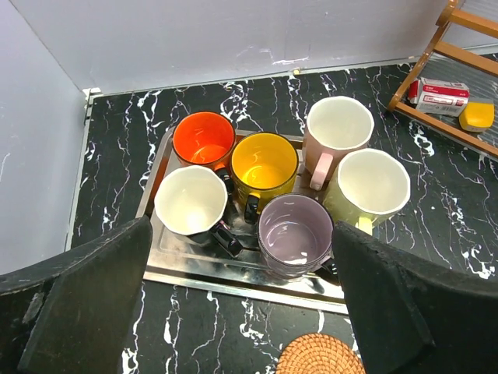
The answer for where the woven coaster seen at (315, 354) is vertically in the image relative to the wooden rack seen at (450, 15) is down.
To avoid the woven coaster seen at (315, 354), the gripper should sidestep left.
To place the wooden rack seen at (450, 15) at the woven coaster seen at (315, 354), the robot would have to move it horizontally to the left in the image.
